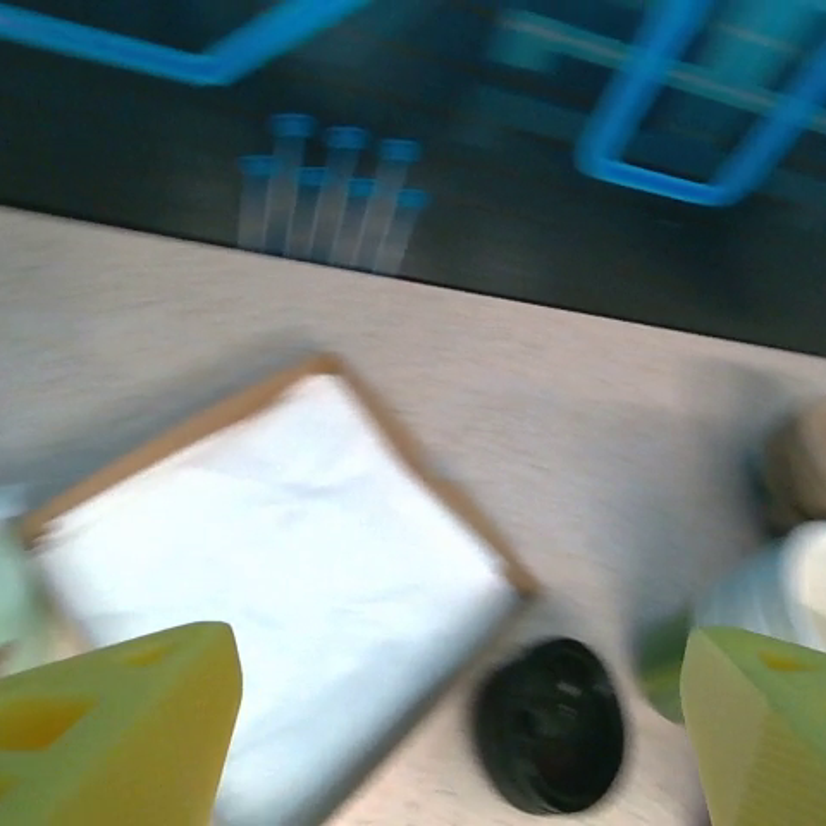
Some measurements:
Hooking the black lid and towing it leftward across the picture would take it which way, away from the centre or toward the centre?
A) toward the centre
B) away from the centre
A) toward the centre
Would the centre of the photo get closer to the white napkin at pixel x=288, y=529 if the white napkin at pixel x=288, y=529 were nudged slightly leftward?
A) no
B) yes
A) no
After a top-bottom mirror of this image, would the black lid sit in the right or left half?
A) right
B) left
A) right
